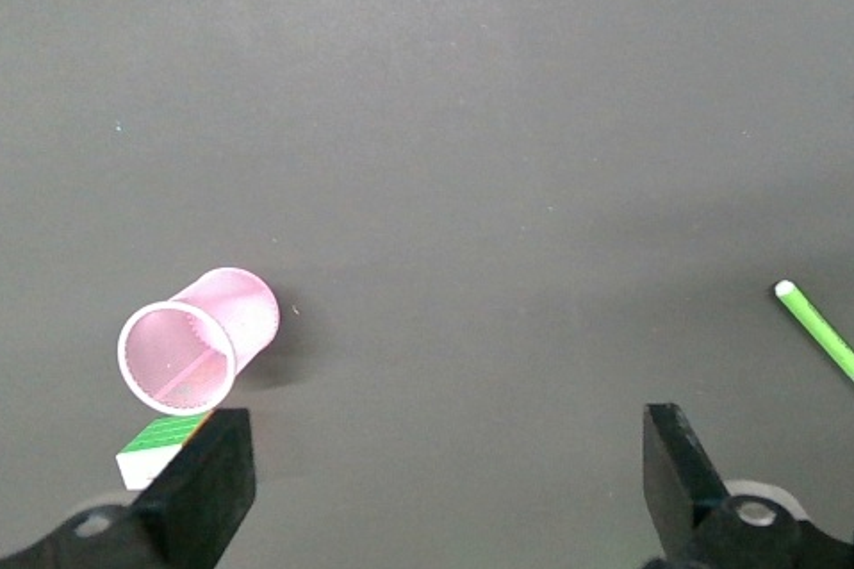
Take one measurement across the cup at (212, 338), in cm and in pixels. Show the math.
True size ≈ 12.3 cm
Edges: (127, 384), (276, 304)
Size in the image = √((276 - 127)² + (384 - 304)²) = 169 px
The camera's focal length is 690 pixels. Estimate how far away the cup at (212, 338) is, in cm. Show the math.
Depth = focal length · true size / size in the image = 690 · 12.3 / 169 = 50.2 cm
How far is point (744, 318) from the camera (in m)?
0.56
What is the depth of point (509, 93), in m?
0.54
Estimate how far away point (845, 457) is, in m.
0.57
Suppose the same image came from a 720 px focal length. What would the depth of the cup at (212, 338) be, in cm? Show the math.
Depth = focal length · true size / size in the image = 720 · 12.3 / 169 = 52.4 cm
